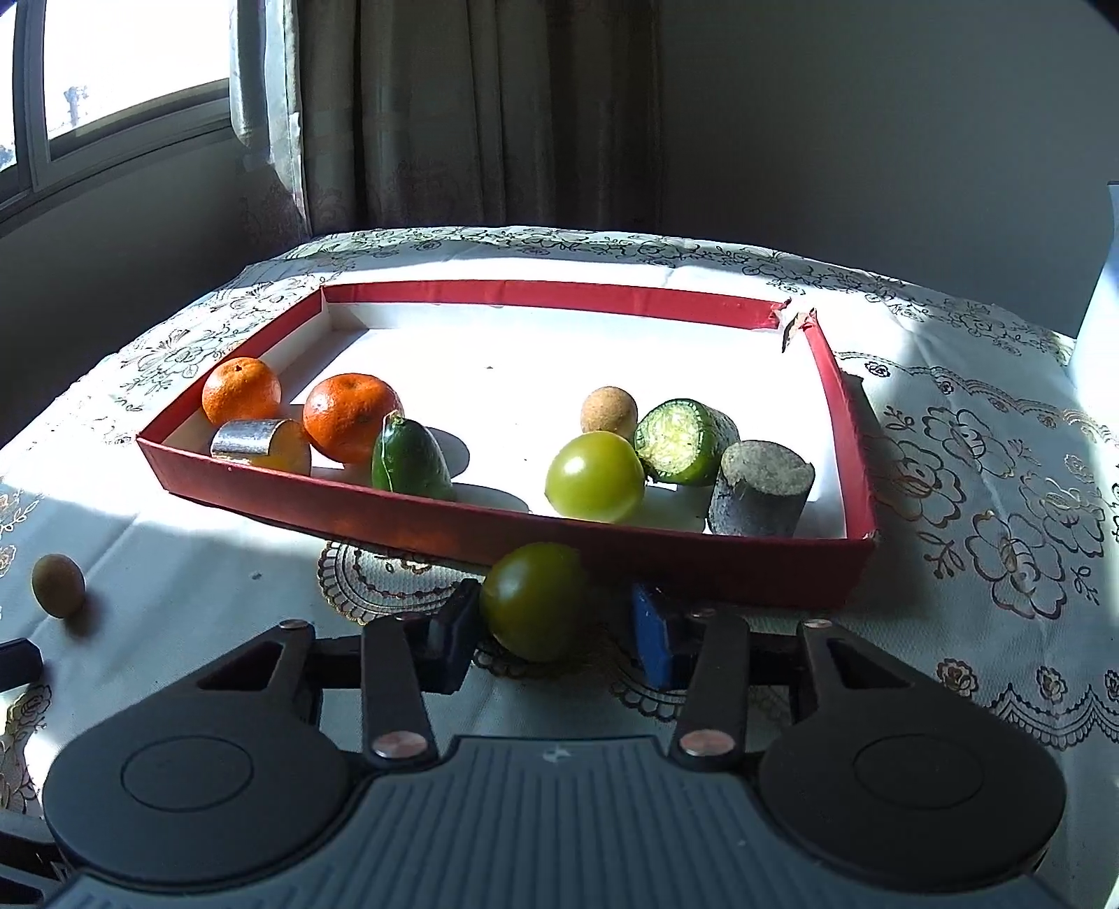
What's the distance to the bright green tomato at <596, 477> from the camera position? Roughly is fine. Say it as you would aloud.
Seventeen centimetres
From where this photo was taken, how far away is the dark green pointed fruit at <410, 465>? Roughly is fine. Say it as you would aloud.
Eighteen centimetres
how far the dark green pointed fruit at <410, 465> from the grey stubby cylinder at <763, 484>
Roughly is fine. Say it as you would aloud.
Twelve centimetres
